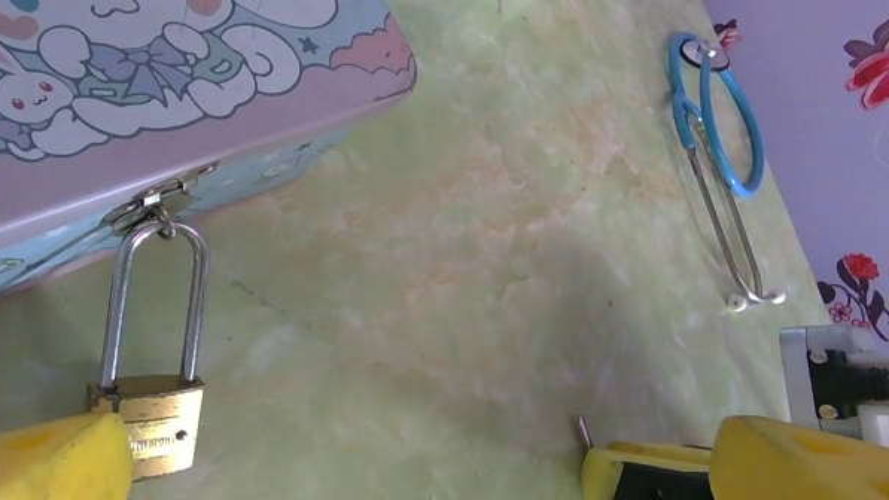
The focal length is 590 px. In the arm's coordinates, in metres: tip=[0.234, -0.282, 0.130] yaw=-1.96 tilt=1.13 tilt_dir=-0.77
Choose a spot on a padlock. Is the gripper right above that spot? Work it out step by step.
Padlock: at (152, 383)
Where the gripper would land: (198, 457)
Gap right in the image: about -0.019 m
Gap up in the image: about 0.018 m
Image right, in the arm's axes = (cos(yaw), sin(yaw)) = (cos(-1.96), sin(-1.96)) = (-0.379, -0.925)
Image up, in the arm's axes = (-sin(yaw), cos(yaw)) = (0.925, -0.379)
Move = gap right * image right + gap up * image up = -0.019 * (-0.379, -0.925) + 0.018 * (0.925, -0.379) = (0.024, 0.011) m
New position = tip + move = (0.234, -0.282) + (0.024, 0.011) = (0.258, -0.271) m
Distance to move = sqrt(0.024^2 + 0.011^2) = 0.026 m
Lined up (within 0.02 m)? 0.026 >= 0.02, so no
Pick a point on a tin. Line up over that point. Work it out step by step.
Tin: at (115, 48)
Where the gripper would land: (198, 457)
Gap right in the image: about -0.056 m
Gap up in the image: about 0.075 m
Image right, in the arm's axes = (cos(yaw), sin(yaw)) = (cos(-1.96), sin(-1.96)) = (-0.379, -0.925)
Image up, in the arm's axes = (-sin(yaw), cos(yaw)) = (0.925, -0.379)
Move = gap right * image right + gap up * image up = -0.056 * (-0.379, -0.925) + 0.075 * (0.925, -0.379) = (0.091, 0.023) m
New position = tip + move = (0.234, -0.282) + (0.091, 0.023) = (0.325, -0.259) m
Distance to move = sqrt(0.091^2 + 0.023^2) = 0.094 m
Lined up to begin with (within 0.02 m)? 0.094 >= 0.02, so no
